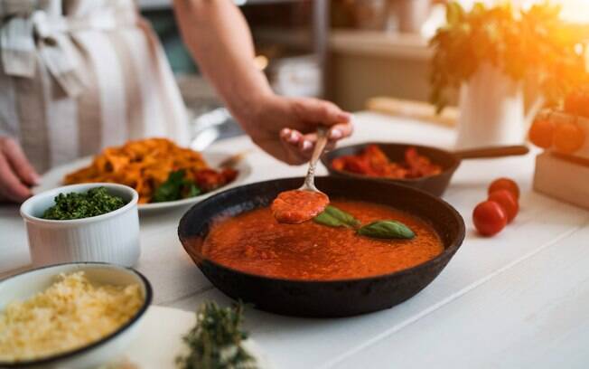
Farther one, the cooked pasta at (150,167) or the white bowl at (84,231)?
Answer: the cooked pasta
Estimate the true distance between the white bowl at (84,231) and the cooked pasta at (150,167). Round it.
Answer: 25 centimeters
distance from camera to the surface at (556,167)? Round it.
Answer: 106 centimeters
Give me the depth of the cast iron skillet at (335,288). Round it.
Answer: 75 centimeters
